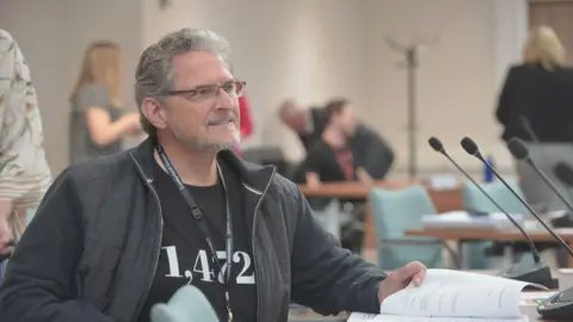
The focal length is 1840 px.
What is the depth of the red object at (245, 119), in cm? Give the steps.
Edge pixels: (244, 95), (246, 137)
Physical size parallel to the image plane ≈ 29.5 cm
Size in pixels = √((246 - 244)² + (137 - 95)²) = 42 px
Distance from the camera = focal length × physical size / size in pixels = 1840 × 29.5 / 42 = 1292.4 cm
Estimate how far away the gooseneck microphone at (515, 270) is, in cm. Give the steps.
Edge pixels: (435, 137), (526, 281)
Physical size parallel to the image plane ≈ 39.7 cm
Size in pixels = √((526 - 435)² + (281 - 137)²) = 170 px
Distance from the camera = focal length × physical size / size in pixels = 1840 × 39.7 / 170 = 429.7 cm
